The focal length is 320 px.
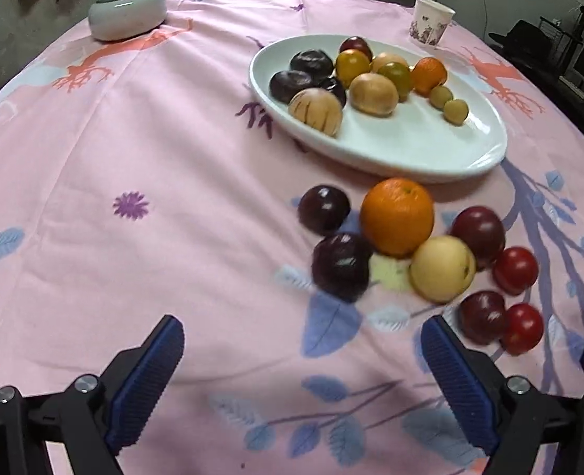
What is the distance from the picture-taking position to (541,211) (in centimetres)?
23.9

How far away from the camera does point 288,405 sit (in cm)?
13.8

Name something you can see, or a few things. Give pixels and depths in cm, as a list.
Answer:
- white plate [406,153]: 25.3 cm
- lidded ceramic jar [127,9]: 35.5 cm
- paper cup [430,21]: 40.8 cm
- yellow apple [442,268]: 15.8 cm

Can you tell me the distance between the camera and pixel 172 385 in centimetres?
13.8

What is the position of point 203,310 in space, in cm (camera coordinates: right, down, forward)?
(-4.6, 3.8, 16.3)

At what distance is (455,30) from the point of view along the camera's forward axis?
545 millimetres

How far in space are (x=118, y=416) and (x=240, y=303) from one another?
0.349 ft

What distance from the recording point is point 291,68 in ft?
0.983

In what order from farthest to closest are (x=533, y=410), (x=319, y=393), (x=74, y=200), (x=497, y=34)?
(x=497, y=34), (x=74, y=200), (x=319, y=393), (x=533, y=410)

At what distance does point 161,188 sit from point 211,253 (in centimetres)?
6.7

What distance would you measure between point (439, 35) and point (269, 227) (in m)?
0.487

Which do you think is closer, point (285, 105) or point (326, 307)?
point (326, 307)

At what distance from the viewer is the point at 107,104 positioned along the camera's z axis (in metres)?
0.269

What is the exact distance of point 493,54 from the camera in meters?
0.476

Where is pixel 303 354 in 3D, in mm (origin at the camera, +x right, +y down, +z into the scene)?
(5, 59, 154)

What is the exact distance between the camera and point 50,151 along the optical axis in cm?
22.3

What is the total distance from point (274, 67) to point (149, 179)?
17.1cm

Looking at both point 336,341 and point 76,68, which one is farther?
point 76,68
